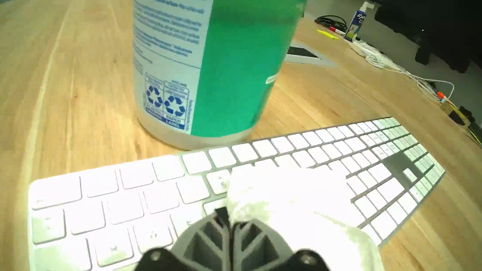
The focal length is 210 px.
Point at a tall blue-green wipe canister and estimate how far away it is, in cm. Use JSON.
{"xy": [220, 41], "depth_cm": 10.2}
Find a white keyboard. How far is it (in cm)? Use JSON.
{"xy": [142, 198], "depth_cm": 11.3}
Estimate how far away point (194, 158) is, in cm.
14.0
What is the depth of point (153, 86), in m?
0.13
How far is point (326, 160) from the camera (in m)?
0.18
